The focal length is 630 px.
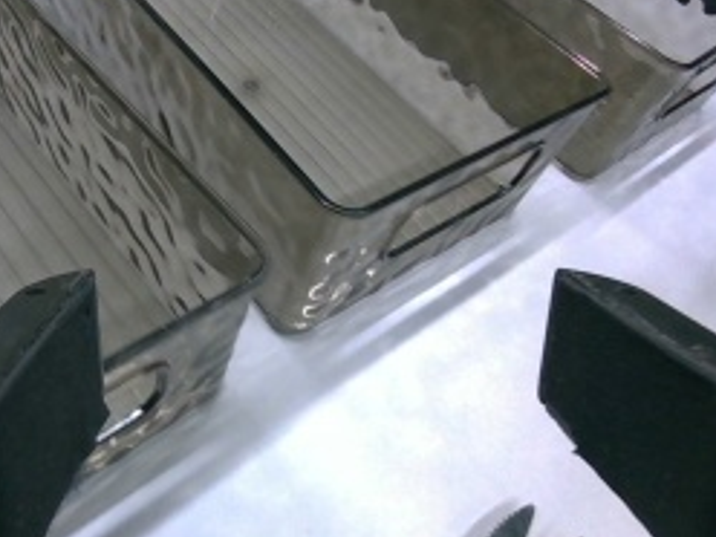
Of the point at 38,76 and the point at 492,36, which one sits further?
the point at 492,36

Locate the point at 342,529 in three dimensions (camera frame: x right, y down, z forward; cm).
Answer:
(-0.6, 8.6, 20.6)

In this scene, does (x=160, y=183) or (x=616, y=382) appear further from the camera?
(x=160, y=183)

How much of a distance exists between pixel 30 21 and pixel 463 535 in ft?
0.76

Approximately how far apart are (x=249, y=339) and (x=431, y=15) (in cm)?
18.8

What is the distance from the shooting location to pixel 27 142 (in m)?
0.25

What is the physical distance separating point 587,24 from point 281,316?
0.20 m

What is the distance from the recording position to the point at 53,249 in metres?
0.23

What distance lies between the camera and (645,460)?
0.09m

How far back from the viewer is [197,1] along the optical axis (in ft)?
1.14

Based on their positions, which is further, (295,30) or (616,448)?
(295,30)

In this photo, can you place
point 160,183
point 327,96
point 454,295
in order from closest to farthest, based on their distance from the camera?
1. point 160,183
2. point 454,295
3. point 327,96

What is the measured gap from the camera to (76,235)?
0.23m

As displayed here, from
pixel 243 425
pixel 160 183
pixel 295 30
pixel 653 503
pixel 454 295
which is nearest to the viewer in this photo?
pixel 653 503

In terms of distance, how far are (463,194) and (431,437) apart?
0.11 metres

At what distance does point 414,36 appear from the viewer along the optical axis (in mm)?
328

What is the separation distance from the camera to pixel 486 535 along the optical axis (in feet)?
0.72

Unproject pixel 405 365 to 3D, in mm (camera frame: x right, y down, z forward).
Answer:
(18, 38, 251)

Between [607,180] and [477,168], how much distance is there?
0.550 feet

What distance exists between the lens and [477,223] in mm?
289

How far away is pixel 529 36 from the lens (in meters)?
0.28

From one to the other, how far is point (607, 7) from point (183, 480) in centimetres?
41.2

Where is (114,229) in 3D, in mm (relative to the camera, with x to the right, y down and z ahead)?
(-94, -15, 231)
